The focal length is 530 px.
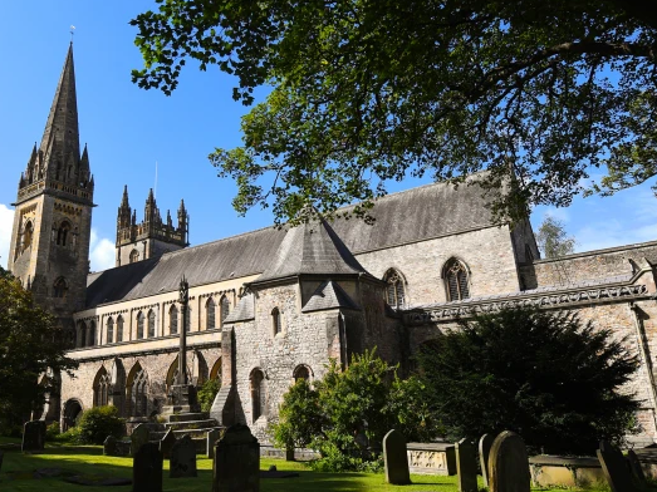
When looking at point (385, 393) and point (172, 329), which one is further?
point (172, 329)

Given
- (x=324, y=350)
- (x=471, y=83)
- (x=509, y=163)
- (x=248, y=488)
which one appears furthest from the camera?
(x=324, y=350)

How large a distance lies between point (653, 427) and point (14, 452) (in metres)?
22.3

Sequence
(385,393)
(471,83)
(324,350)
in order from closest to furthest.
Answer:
(471,83) → (385,393) → (324,350)

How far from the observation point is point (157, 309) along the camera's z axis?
39921 millimetres

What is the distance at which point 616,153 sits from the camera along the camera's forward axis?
459 inches

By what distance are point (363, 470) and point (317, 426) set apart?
2529 millimetres

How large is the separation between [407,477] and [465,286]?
1746 cm

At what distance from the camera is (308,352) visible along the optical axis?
1970 centimetres

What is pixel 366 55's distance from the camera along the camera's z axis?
7857mm

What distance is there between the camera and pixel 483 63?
1022 centimetres

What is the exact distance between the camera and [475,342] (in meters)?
13.0

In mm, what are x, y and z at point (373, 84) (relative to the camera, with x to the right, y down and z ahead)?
(738, -2638, 8635)

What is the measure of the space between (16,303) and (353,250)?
1746 cm

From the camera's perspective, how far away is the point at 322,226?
23026 millimetres

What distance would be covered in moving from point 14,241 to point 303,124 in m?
46.3

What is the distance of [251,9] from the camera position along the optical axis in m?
6.86

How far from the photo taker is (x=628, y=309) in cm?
1881

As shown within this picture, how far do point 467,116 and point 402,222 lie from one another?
1961cm

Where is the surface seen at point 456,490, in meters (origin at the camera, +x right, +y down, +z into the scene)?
(2.39, 4.55, 9.91)

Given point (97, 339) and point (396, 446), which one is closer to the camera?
point (396, 446)

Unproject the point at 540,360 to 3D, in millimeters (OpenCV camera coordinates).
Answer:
(4674, 2532, 11731)

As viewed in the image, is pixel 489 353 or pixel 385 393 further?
pixel 385 393
